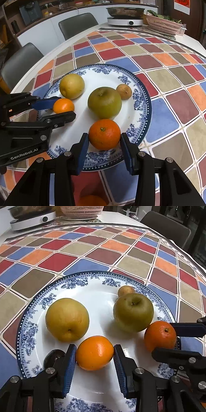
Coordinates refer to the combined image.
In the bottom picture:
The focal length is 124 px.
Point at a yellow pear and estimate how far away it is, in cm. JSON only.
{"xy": [67, 319], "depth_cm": 11.7}
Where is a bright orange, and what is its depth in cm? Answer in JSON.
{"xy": [95, 353], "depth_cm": 10.6}
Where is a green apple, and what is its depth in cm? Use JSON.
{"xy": [133, 312], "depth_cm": 12.6}
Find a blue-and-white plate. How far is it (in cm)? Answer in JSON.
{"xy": [92, 409], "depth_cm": 9.8}
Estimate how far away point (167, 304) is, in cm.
19.4
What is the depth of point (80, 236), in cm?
33.4
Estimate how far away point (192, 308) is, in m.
0.196
